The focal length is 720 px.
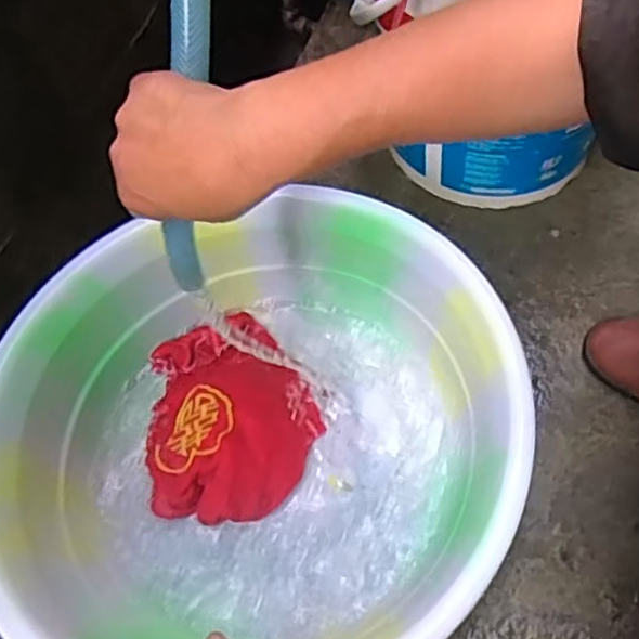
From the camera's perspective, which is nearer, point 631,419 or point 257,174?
point 257,174

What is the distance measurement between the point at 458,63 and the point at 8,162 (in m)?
0.434

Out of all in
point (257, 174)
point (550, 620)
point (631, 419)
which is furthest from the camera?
point (631, 419)

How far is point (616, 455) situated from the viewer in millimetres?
655

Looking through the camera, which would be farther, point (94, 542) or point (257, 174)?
point (94, 542)

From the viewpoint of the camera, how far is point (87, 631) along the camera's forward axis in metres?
0.524

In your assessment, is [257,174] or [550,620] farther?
[550,620]

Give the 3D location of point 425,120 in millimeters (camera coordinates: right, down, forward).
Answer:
(54, -99, 345)

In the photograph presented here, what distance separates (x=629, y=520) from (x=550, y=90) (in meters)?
0.450

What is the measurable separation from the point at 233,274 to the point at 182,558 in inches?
10.03

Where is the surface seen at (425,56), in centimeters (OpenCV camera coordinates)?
(5.2, -12.7, 33.3)

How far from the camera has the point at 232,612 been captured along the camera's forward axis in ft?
2.022

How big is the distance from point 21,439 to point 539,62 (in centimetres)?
47.6

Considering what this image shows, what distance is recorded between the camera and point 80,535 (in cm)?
62.7

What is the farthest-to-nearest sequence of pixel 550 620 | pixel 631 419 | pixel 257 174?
1. pixel 631 419
2. pixel 550 620
3. pixel 257 174

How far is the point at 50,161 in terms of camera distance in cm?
67.1

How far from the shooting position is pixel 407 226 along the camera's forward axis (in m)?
0.623

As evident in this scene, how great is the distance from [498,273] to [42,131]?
0.454m

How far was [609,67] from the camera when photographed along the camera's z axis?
30.9 cm

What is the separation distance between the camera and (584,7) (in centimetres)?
30.7

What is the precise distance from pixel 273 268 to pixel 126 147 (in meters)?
0.332

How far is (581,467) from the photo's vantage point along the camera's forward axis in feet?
2.146

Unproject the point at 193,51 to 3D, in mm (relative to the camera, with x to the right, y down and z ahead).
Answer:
(-65, -147, 397)
